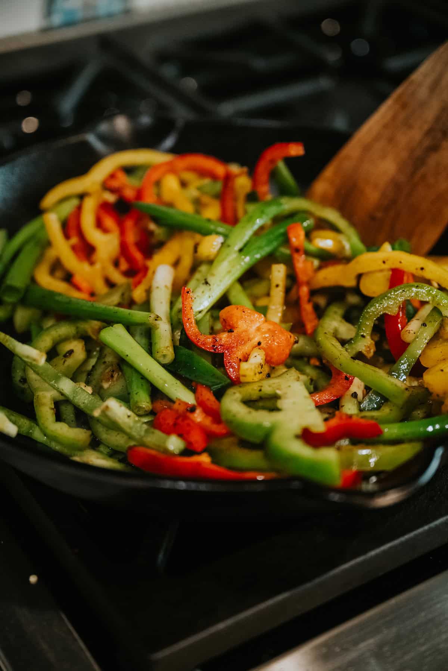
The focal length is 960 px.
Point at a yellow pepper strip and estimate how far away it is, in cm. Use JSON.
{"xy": [102, 173], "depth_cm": 60.2}
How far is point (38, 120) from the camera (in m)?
0.748
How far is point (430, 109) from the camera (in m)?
0.574
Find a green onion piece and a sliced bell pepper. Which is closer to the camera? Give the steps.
Green onion piece: pixel (84, 307), depth: about 49.7 cm
Sliced bell pepper: pixel (188, 467), depth: about 41.4 cm
Comparison: 41.4 < 49.7
Answer: sliced bell pepper
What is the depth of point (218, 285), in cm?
50.0
